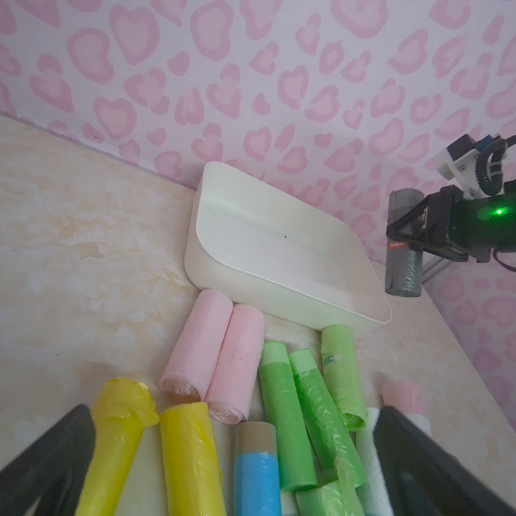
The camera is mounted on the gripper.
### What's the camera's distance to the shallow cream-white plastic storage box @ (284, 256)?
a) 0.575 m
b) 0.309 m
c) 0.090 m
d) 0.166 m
a

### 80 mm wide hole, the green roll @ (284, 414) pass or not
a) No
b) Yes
b

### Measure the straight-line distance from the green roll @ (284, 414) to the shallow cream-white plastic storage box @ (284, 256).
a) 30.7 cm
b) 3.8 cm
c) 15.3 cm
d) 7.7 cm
a

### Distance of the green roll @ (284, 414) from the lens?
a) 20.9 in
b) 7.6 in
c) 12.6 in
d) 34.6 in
c

